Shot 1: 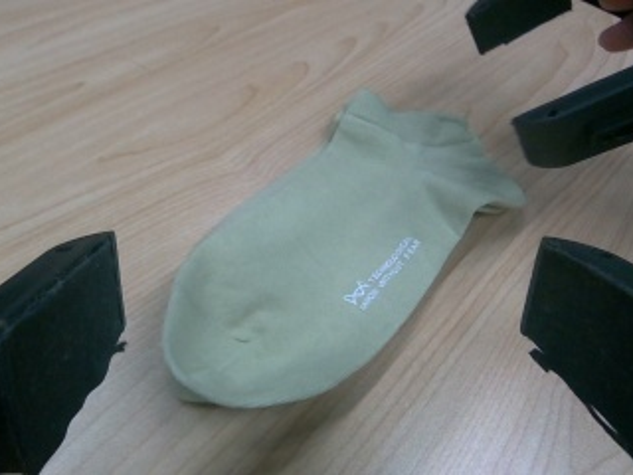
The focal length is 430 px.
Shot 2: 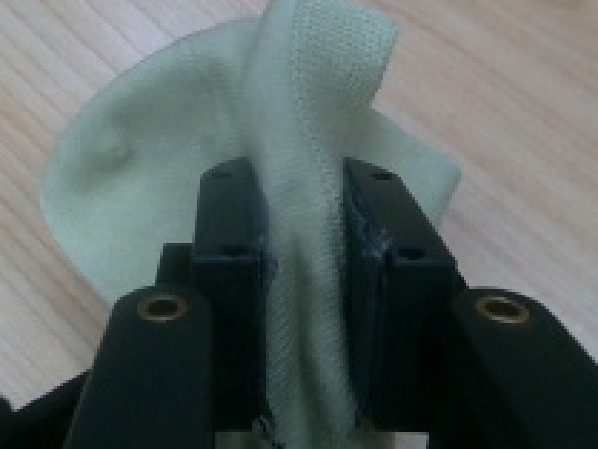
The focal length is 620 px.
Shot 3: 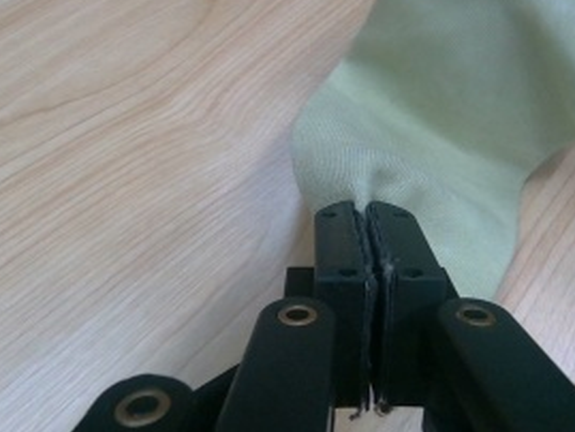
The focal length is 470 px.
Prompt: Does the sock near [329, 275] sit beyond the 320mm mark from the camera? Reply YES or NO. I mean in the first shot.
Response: NO

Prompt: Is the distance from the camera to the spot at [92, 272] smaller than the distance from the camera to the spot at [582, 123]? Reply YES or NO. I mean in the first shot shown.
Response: YES

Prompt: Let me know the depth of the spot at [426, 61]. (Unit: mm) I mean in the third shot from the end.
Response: 298mm

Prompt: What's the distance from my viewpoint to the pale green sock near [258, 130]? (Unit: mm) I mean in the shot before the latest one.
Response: 95mm

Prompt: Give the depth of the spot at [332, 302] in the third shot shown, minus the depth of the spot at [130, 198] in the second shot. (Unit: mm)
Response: -30mm

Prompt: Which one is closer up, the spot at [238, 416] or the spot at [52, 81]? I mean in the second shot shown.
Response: the spot at [238, 416]

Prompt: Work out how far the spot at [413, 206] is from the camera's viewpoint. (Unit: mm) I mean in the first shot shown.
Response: 200mm

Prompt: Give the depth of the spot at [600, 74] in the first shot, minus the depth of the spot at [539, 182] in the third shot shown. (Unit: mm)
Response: 160mm

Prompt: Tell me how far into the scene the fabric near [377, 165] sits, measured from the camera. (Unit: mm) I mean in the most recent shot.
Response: 127mm

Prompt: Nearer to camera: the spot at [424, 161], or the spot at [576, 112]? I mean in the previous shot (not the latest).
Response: the spot at [424, 161]

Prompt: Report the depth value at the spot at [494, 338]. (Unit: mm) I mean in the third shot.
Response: 66mm

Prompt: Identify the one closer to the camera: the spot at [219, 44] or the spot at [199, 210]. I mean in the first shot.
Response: the spot at [199, 210]

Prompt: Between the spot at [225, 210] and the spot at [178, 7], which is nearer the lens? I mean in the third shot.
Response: the spot at [225, 210]

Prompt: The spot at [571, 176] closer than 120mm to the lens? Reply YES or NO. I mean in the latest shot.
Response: NO

